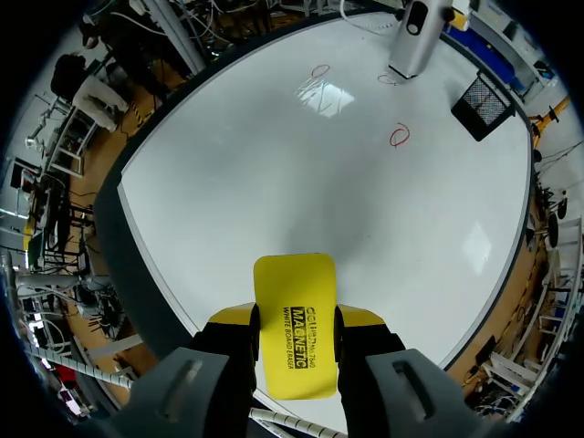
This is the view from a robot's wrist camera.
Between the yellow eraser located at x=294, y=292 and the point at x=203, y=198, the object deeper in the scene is the point at x=203, y=198.
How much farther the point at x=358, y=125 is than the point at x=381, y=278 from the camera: 27 mm.
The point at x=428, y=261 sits 175 mm from the camera.
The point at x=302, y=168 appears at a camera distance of 204 mm.
